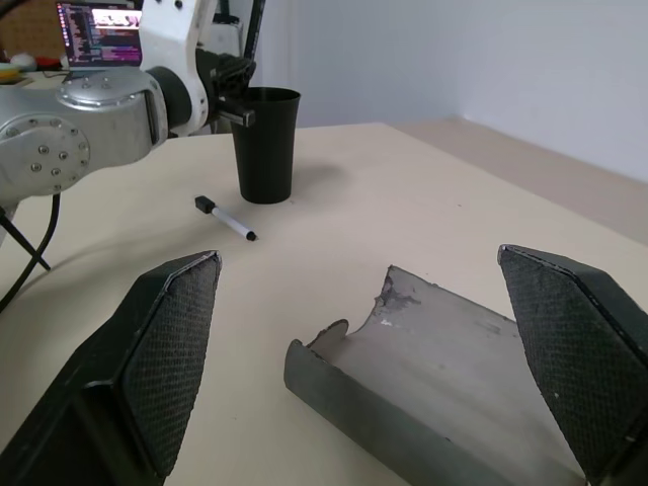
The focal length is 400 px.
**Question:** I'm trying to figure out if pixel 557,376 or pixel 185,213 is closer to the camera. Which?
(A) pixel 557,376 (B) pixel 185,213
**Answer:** (A)

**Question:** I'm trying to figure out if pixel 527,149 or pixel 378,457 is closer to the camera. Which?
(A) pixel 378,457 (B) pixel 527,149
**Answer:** (A)

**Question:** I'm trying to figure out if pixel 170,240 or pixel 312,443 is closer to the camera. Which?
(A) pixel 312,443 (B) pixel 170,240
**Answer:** (A)

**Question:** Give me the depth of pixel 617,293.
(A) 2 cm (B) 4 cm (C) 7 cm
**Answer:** (C)

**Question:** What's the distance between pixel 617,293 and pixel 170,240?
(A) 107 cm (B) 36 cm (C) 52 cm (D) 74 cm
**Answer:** (B)

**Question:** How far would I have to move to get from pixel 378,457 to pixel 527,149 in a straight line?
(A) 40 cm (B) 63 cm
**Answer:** (B)

